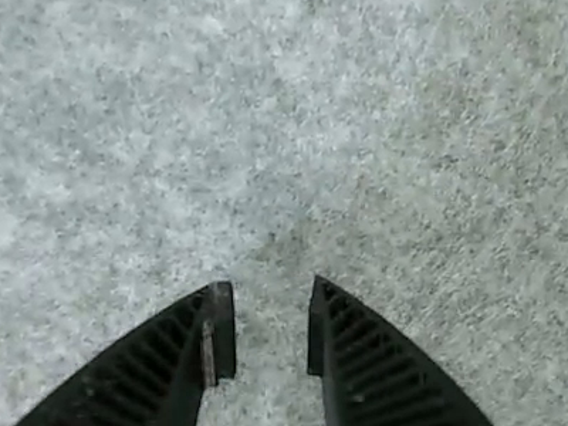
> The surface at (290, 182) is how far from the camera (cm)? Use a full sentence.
In this image, the depth of the surface at (290, 182) is roughly 14.3 cm.
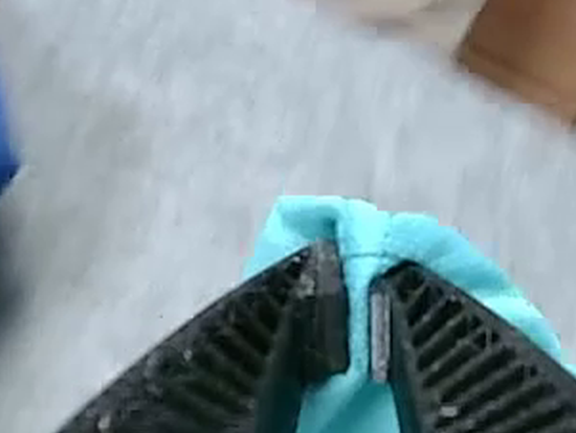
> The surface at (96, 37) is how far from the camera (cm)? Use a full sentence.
In this image, the depth of the surface at (96, 37) is roughly 34.6 cm.
